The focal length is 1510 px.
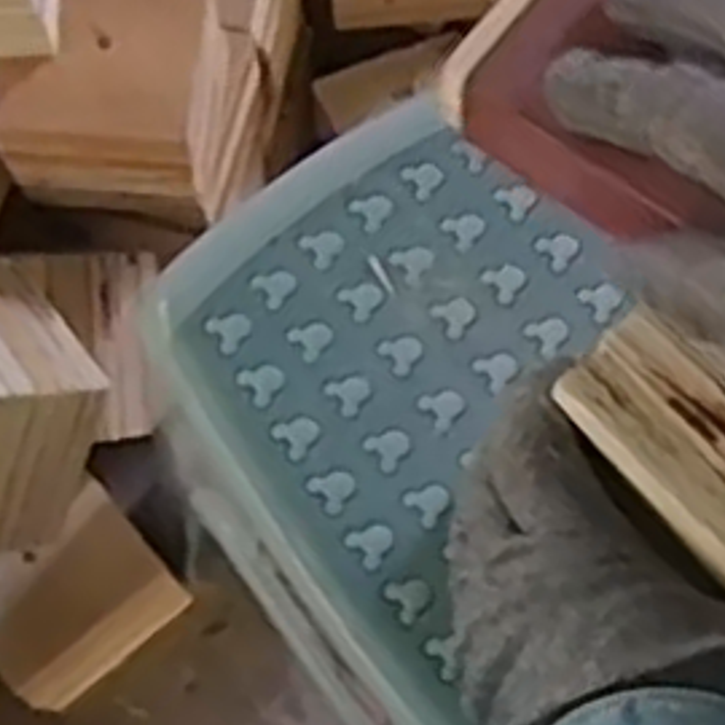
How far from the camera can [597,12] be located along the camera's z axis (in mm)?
466

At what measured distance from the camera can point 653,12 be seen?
0.446 metres

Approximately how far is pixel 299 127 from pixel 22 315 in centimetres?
25.6

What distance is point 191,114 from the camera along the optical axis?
0.693 metres

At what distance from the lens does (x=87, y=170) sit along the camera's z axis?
2.330 feet

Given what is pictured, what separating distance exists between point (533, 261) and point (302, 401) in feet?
0.338

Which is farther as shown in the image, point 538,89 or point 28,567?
point 28,567

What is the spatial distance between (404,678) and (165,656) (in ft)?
1.104

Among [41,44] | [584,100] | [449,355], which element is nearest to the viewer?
[584,100]

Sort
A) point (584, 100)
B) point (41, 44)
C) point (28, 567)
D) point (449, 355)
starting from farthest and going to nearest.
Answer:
point (28, 567)
point (41, 44)
point (449, 355)
point (584, 100)

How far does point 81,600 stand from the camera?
756mm

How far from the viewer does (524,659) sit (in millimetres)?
439

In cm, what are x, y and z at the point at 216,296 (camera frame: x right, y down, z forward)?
(-5.4, -2.4, 57.1)

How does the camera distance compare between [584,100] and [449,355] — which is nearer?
[584,100]

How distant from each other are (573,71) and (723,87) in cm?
5.3

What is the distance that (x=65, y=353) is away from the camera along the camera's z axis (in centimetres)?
67.9

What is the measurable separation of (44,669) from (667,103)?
0.470m

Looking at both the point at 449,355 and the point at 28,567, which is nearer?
the point at 449,355

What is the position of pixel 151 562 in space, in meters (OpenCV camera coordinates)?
(-0.106, 0.101, 0.771)

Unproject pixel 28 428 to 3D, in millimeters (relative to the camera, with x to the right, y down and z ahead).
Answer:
(-139, 28, 645)

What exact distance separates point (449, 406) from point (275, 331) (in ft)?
0.232

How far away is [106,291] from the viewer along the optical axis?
759 mm

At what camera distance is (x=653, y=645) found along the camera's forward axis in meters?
0.419
